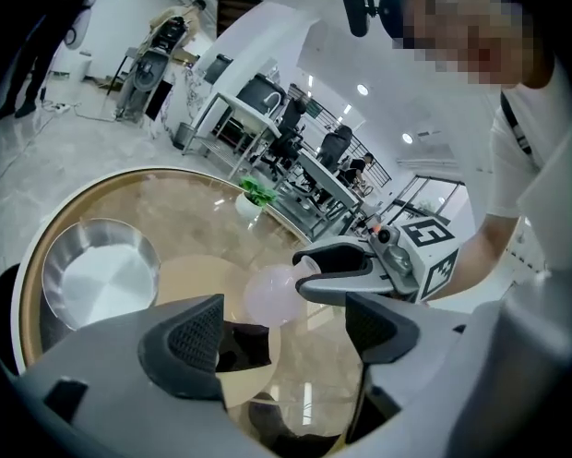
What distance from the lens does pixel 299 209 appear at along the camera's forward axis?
1.794 metres

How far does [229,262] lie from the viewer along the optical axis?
0.497 metres

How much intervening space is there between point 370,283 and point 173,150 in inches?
76.44

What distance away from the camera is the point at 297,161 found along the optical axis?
1193 mm

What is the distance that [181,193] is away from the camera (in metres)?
0.271

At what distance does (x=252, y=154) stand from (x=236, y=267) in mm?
1771

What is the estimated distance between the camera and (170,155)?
106.2 cm

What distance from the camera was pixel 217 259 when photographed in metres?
0.471

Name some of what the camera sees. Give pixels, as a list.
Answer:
- container (270, 296)

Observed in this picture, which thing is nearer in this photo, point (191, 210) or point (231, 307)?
point (191, 210)

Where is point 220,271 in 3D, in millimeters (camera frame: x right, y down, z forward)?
(-227, 150, 452)

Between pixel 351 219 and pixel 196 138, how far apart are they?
2246 millimetres

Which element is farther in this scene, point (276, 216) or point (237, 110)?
point (237, 110)

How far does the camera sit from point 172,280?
12.65 inches

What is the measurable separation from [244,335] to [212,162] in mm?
2017

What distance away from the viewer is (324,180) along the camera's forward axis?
121.9 centimetres

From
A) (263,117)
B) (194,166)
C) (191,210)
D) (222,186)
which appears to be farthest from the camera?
(194,166)

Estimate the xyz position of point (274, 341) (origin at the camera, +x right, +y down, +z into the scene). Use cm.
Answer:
(-3.9, 37.0, 38.9)
